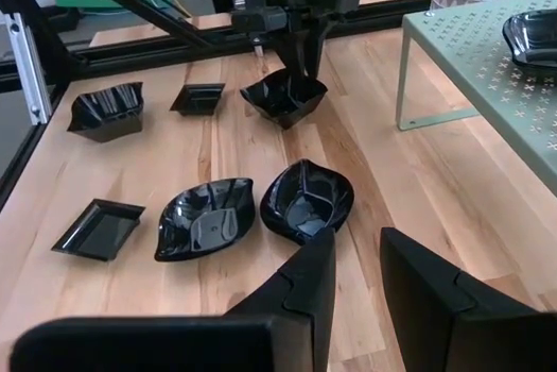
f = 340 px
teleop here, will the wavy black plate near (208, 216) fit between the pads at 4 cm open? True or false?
False.
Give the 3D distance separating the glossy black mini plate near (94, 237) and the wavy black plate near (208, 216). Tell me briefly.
Roughly 11.7 cm in a straight line.
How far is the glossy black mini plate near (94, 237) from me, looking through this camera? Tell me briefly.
Roughly 33.3 cm from the viewpoint.
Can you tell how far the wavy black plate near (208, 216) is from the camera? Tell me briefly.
The camera is 32.5 cm from the wavy black plate near (208, 216).
